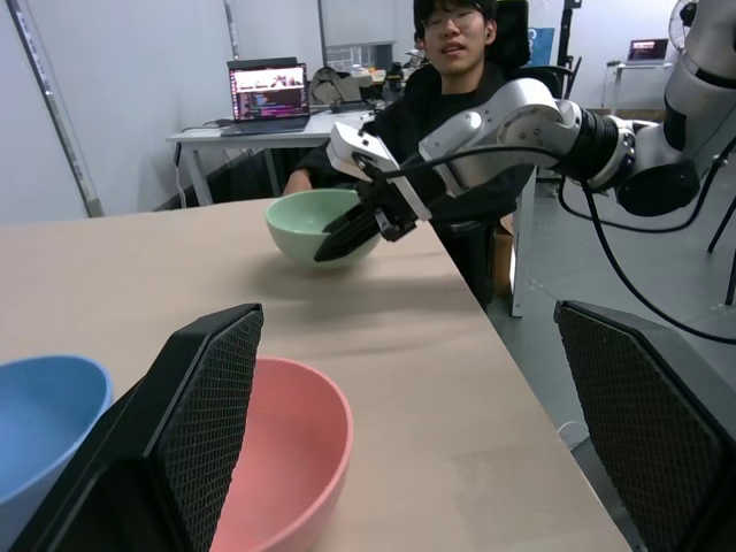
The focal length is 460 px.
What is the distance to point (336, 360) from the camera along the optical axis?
366 mm

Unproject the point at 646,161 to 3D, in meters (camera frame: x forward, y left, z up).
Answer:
(0.380, -0.236, 0.099)

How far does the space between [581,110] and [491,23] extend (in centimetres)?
67.7

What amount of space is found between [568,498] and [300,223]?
16.08 inches

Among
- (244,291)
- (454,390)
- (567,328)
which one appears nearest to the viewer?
(567,328)

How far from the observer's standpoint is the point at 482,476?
263mm

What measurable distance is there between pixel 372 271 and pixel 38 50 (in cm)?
105.2

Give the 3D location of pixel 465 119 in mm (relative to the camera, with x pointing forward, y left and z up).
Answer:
(396, -85, 139)

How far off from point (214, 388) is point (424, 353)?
308 millimetres

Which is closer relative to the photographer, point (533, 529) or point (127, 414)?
point (127, 414)

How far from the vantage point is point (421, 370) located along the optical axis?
13.84 inches

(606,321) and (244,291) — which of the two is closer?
(606,321)

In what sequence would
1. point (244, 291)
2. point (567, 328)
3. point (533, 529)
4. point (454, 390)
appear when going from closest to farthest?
point (567, 328) → point (533, 529) → point (454, 390) → point (244, 291)

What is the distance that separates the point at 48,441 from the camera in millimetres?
275

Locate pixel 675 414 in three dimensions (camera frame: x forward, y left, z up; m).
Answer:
(0.062, -0.043, -0.019)

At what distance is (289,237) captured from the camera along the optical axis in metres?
0.461

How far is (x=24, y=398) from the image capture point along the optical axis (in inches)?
11.19

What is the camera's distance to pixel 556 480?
25.9 centimetres

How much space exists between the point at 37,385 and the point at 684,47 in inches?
19.90

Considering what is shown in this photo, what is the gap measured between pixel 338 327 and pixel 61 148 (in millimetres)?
1041

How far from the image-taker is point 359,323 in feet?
1.336

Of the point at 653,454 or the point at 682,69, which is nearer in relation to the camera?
the point at 653,454

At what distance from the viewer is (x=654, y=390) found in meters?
0.067
